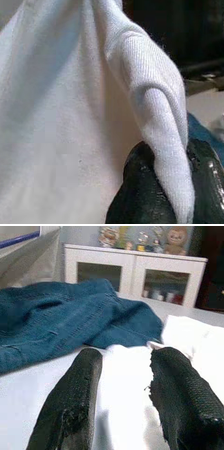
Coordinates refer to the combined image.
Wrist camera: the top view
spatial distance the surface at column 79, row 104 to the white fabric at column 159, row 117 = 64 millimetres
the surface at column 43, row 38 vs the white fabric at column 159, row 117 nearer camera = The white fabric at column 159, row 117
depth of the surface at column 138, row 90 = 72 millimetres
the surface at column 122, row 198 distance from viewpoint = 62 millimetres
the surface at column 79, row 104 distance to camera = 127 millimetres
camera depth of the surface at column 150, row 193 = 61 millimetres
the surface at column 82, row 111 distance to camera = 126 millimetres
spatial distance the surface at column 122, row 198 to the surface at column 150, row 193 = 6 millimetres
